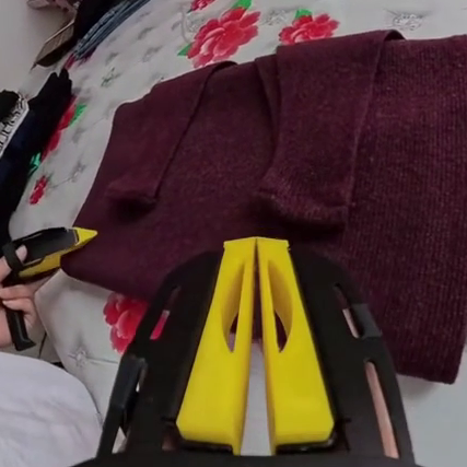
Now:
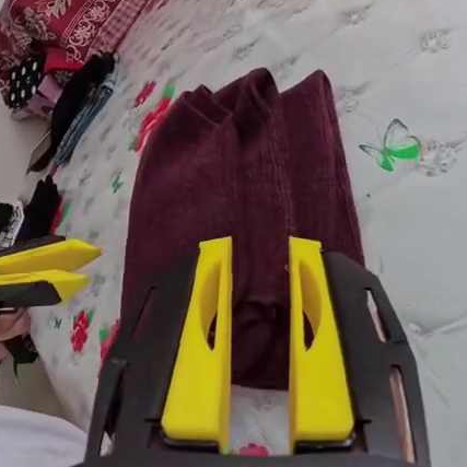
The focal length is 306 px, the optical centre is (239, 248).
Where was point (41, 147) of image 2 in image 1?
[56, 39]
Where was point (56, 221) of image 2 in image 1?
[64, 122]
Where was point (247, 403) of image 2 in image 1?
hidden
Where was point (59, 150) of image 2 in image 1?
[80, 44]
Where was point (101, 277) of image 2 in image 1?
hidden
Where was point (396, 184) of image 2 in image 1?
out of view
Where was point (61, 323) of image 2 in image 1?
hidden
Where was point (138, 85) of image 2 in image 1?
out of view
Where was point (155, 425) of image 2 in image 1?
on the gripper
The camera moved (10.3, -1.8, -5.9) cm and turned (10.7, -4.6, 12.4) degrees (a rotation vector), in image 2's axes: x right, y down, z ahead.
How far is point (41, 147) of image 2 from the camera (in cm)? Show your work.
Same point in image 1: (56, 39)
Lens distortion: too large to triangulate
Depth ≈ 115.3 cm
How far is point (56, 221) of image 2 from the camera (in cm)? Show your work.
Same point in image 1: (64, 122)
Lens distortion: too large to triangulate
Depth ≈ 81.0 cm
